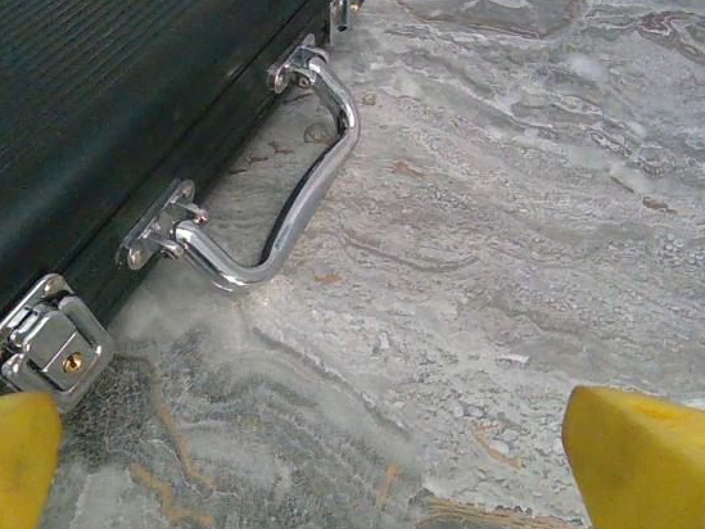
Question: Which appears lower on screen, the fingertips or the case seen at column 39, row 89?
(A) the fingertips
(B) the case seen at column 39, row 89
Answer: A

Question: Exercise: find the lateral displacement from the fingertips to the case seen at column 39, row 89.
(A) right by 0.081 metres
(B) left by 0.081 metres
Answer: B

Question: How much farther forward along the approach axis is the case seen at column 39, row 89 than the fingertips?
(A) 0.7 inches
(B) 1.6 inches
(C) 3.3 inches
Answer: C

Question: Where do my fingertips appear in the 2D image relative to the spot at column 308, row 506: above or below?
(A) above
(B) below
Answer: A

